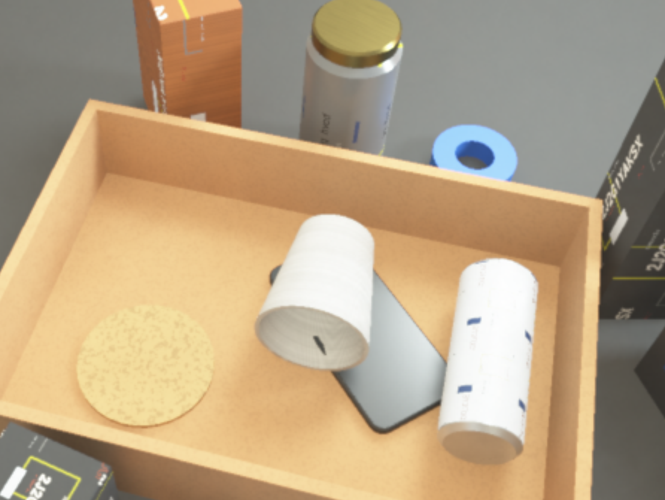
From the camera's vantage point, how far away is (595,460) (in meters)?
0.624

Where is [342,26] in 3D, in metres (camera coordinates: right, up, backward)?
(0.006, 0.157, -0.645)

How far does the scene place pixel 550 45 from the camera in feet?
2.853

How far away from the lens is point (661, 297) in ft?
2.203

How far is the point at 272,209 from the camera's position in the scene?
723mm

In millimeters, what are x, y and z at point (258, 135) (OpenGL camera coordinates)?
(-54, 84, -672)

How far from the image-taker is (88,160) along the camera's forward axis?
0.681 meters

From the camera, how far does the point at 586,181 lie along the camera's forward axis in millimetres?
772

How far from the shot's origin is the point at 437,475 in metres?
0.604

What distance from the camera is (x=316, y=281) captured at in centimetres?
59.4

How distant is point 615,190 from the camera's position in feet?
2.117
